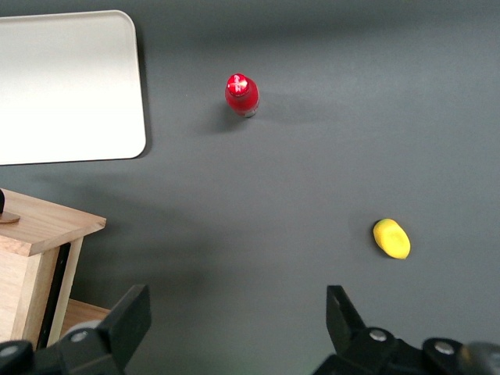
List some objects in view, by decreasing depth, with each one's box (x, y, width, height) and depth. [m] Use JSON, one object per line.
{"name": "white tray", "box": [0, 10, 146, 155], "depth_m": 0.574}
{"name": "yellow lemon", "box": [373, 219, 37, 40], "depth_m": 0.560}
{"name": "red bottle", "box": [225, 73, 34, 44], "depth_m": 0.418}
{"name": "wooden box", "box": [0, 189, 105, 159], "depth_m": 0.324}

